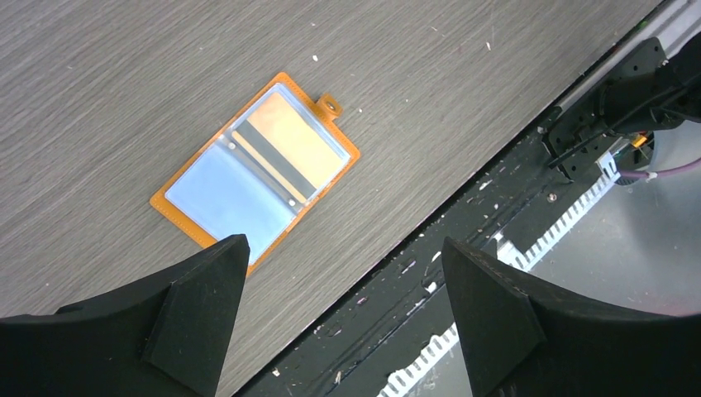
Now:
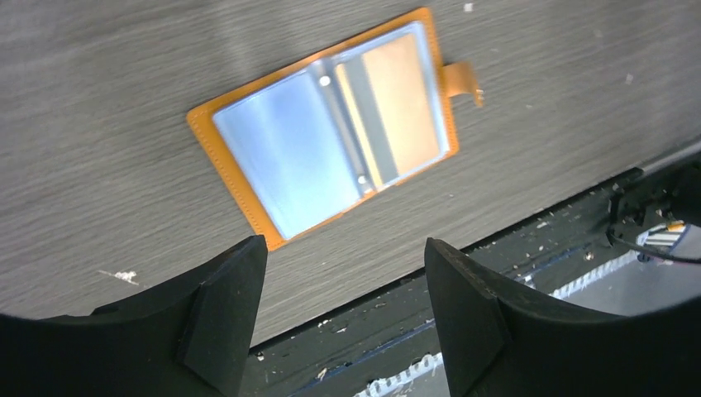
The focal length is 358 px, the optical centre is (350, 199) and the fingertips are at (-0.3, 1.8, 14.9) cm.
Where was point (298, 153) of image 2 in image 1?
[232, 199]
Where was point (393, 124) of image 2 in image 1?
[293, 155]
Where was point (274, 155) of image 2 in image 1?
[216, 207]
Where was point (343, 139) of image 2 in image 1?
[262, 179]
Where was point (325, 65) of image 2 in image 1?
[226, 136]
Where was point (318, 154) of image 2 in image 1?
[247, 195]
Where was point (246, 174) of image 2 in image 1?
[203, 227]
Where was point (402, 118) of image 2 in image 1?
[298, 149]
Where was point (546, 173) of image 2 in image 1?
[458, 142]
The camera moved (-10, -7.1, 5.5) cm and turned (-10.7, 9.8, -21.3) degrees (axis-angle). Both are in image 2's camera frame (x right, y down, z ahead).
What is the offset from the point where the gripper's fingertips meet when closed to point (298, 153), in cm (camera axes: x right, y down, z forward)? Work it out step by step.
In image 1: (232, 199)
Lens distortion: small
Without the rotation = (232, 199) rotated by (10.7, -9.8, 21.3) degrees = (178, 70)
Disparity in x = 178 − 298 = -120 px
Pixels from centre = 178 − 350 = -172 px
Depth = (focal length × move right − pixels from centre × move ahead) / disparity = (358 × (-10) − (-172) × 5.5) / (-120) = (-3580 − (-946)) / (-120) = -2634 / (-120) = 21.9 cm
Right of the camera = (x − centre x) × depth / focal length = (298 − 350) × 21.9 / 358 = -3.2 cm
Down from the camera = (y − centre y) × depth / focal length = (153 − 199) × 21.9 / 358 = -2.8 cm
From the fingertips = (right, down, depth) − fingertips = (-3.2, -2.8, 21.9) − (-0.3, 1.8, 14.9) = (-2.9, -4.6, 7.0) cm
If I closed now, would that point be between the fingertips? no
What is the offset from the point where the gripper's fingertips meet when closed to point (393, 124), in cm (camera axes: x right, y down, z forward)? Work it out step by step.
In image 1: (293, 155)
Lens distortion: small
Without the rotation = (293, 155) rotated by (10.7, -9.8, 21.3) degrees = (260, 51)
Disparity in x = 260 − 393 = -133 px
Pixels from centre = 260 − 350 = -90 px
Depth = (focal length × move right − pixels from centre × move ahead) / disparity = (358 × (-10) − (-90) × 5.5) / (-133) = (-3580 − (-495)) / (-133) = -3085 / (-133) = 23.2 cm
Right of the camera = (x − centre x) × depth / focal length = (393 − 350) × 23.2 / 358 = 2.8 cm
Down from the camera = (y − centre y) × depth / focal length = (124 − 199) × 23.2 / 358 = -4.9 cm
From the fingertips = (right, down, depth) − fingertips = (2.8, -4.9, 23.2) − (-0.3, 1.8, 14.9) = (3.1, -6.7, 8.3) cm
If I closed now, would that point be between the fingertips? no
